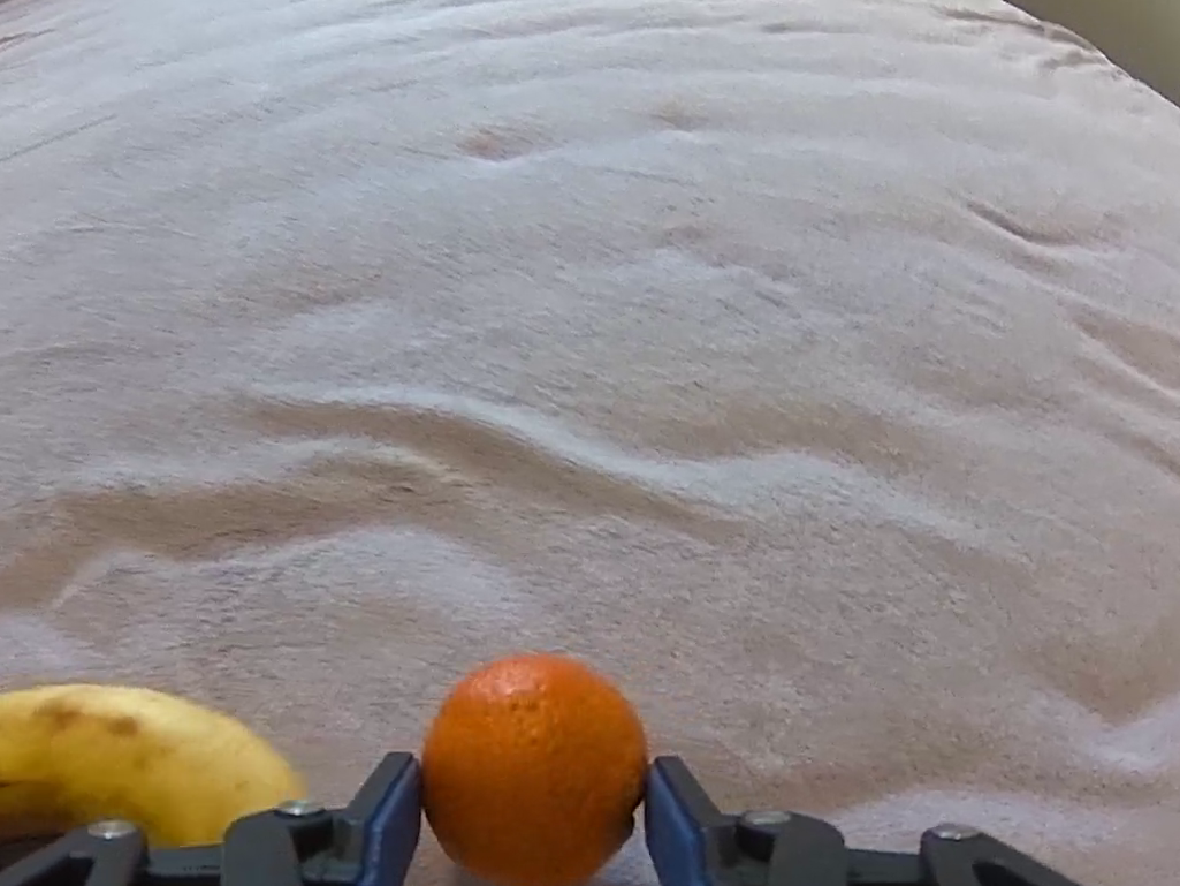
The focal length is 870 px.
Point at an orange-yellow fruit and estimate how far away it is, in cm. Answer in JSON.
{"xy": [532, 759], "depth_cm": 13.0}
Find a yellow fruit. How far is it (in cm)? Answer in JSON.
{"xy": [20, 764], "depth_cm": 17.3}
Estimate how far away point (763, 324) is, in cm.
29.8
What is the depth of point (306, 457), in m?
0.265
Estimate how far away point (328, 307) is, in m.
0.318
